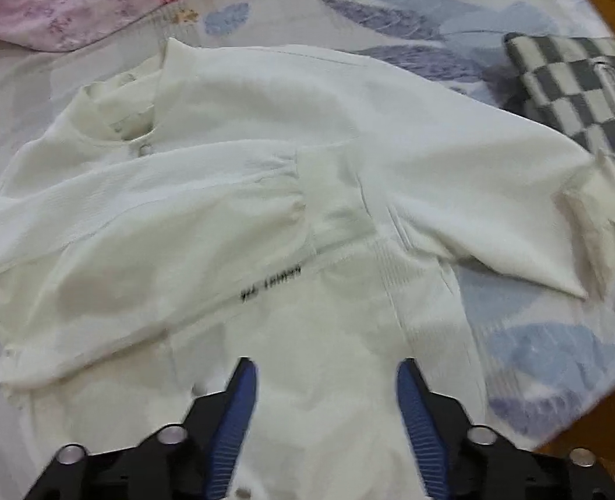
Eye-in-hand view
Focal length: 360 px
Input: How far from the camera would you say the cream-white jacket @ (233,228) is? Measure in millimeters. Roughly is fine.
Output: 324
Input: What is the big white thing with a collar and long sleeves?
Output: A shirt or jacket
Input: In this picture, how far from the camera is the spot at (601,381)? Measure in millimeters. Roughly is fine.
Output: 346
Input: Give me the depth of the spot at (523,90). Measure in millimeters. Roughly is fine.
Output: 360
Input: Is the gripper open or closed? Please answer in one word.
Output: Open
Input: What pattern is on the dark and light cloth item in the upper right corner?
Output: A checkered pattern
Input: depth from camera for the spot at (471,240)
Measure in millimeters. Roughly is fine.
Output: 326
